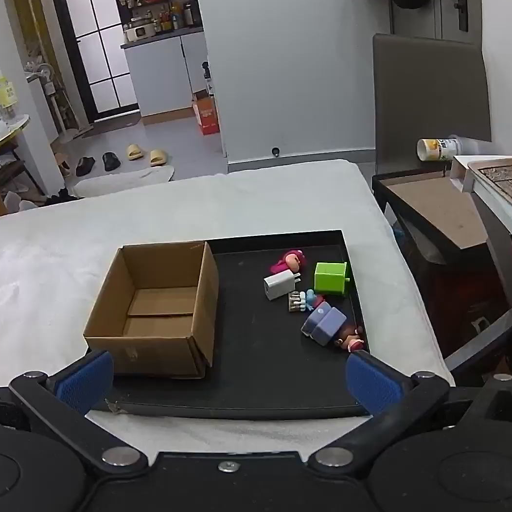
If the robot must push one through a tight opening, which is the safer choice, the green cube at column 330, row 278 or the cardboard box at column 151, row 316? the green cube
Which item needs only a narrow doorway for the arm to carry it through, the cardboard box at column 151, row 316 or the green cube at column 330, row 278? the green cube
